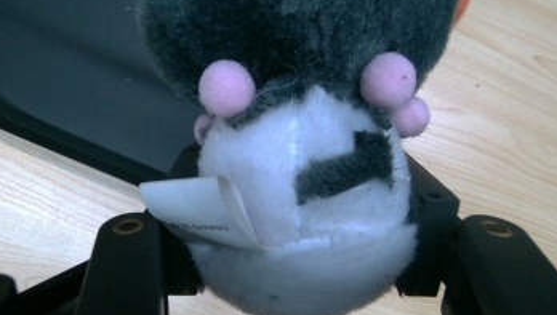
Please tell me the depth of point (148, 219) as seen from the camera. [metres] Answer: ~0.075 metres
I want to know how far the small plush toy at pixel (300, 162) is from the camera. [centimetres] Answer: ~5.7 centimetres
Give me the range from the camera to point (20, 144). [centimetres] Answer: ~22.2 centimetres
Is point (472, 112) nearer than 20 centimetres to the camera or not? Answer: No
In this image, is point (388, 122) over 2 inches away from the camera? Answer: Yes
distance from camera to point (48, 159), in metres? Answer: ~0.225 metres
